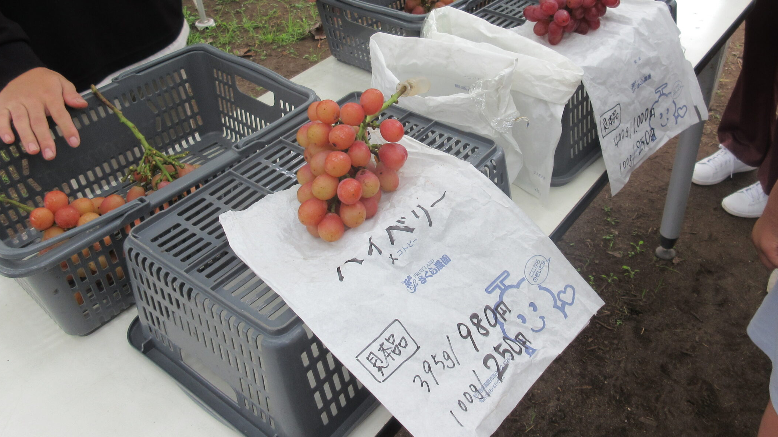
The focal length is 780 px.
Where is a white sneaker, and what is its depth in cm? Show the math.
Location: (718, 168)
Endpoints: (692, 175), (752, 166)
Apparent size = sqrt((752 - 692)^2 + (175 - 166)^2) = 61 px
Real size ≈ 14.4 cm
Depth = focal length * real size / apparent size = 780 * 14.4 / 61 = 184.1 cm
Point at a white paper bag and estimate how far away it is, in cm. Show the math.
Location: (427, 296)
Endpoints: (229, 212), (554, 356)
Apparent size = sqrt((554 - 229)^2 + (356 - 212)^2) = 355 px
Real size ≈ 34.4 cm
Depth = focal length * real size / apparent size = 780 * 34.4 / 355 = 75.6 cm
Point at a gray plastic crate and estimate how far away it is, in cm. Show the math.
Location: (247, 313)
Endpoints: (213, 414), (352, 95)
Apparent size = sqrt((352 - 213)^2 + (414 - 95)^2) = 348 px
Real size ≈ 33.5 cm
Depth = focal length * real size / apparent size = 780 * 33.5 / 348 = 75.1 cm
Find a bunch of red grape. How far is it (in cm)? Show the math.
Location: (347, 164)
Endpoints: (323, 237), (371, 89)
Apparent size = sqrt((371 - 323)^2 + (237 - 89)^2) = 156 px
Real size ≈ 15.5 cm
Depth = focal length * real size / apparent size = 780 * 15.5 / 156 = 77.5 cm
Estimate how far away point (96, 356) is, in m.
0.808
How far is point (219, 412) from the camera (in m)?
0.753
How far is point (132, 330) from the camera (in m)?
0.823
